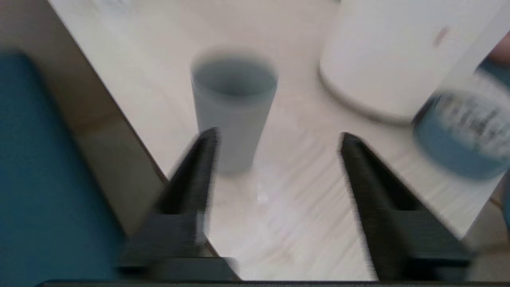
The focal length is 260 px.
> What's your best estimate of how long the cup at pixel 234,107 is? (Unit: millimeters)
120 millimeters, roughly.
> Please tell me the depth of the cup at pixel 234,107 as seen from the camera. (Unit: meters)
Its depth is about 0.205 meters.
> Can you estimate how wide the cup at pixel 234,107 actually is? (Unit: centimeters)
Maybe 6.7 centimeters.
